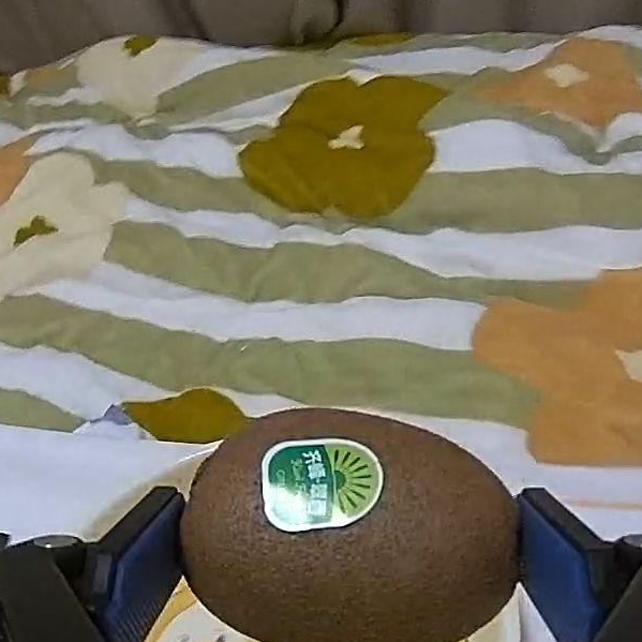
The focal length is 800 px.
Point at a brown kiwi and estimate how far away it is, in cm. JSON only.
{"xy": [392, 584], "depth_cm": 11.7}
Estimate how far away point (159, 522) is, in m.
0.125
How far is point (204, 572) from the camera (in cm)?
12.5
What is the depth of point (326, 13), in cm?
116.6
